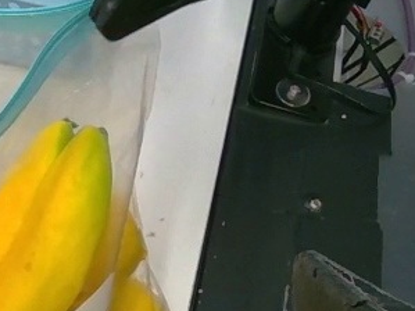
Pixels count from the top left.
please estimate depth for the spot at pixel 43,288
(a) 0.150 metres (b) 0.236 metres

(b) 0.236 metres

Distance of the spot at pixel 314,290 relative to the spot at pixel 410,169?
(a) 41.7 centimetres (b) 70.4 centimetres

(a) 41.7 centimetres

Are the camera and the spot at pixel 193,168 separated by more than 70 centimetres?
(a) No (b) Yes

(a) No

